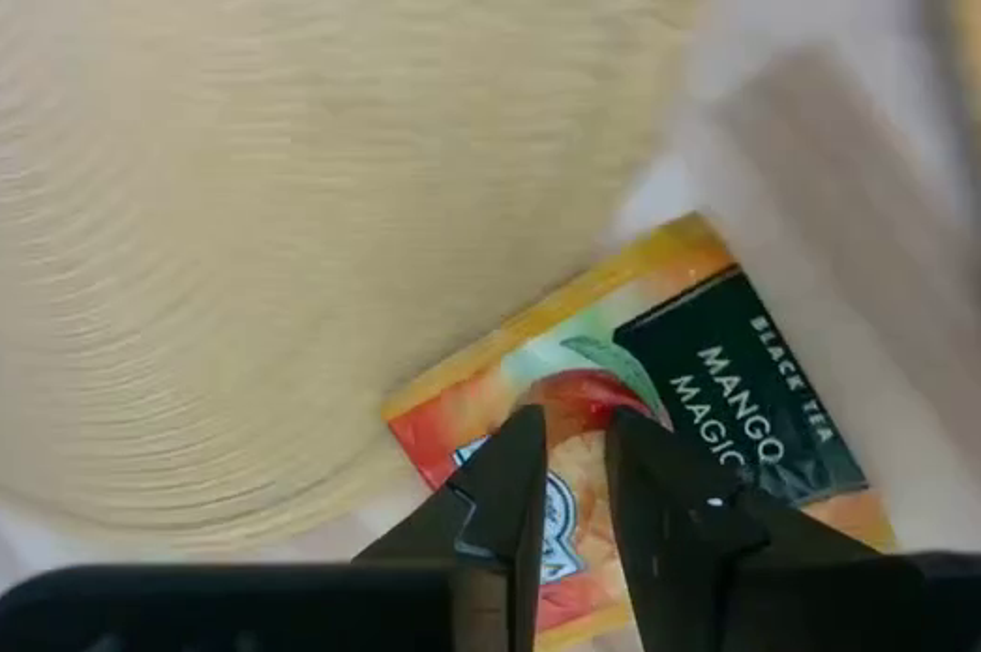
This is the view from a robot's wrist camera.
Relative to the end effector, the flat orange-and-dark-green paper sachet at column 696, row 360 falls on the right.
